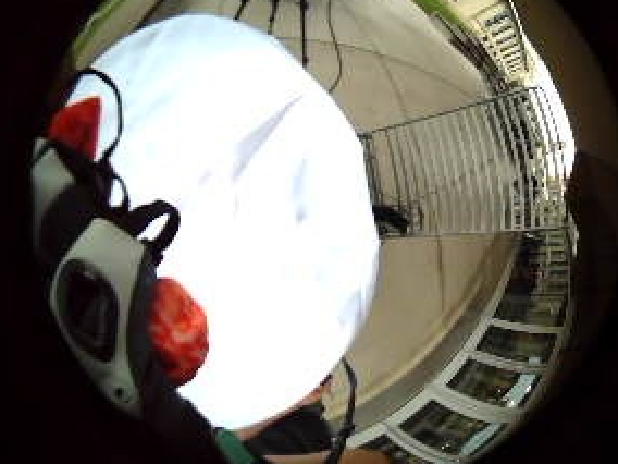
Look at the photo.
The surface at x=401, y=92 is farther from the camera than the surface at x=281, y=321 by 83 centimeters.
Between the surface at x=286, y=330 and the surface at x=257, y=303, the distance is 4 centimeters.
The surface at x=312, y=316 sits 17 centimeters from the camera.
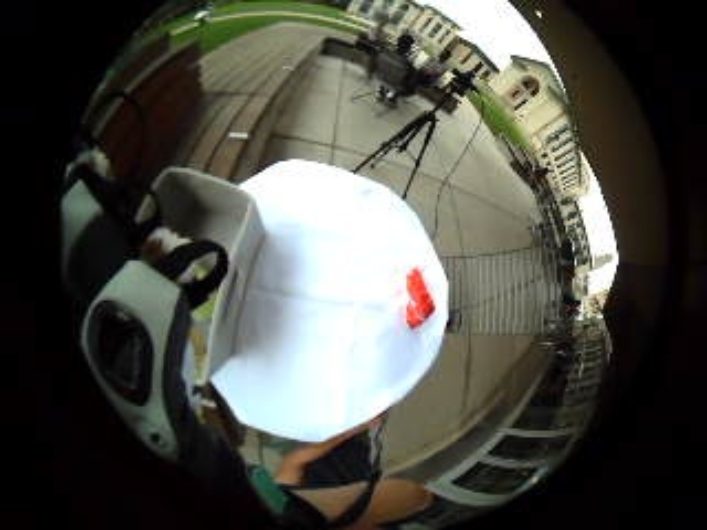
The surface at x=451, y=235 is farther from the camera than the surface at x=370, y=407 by 123 centimeters.
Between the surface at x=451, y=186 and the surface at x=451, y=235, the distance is 70 centimeters.
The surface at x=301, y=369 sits 34 centimeters from the camera.
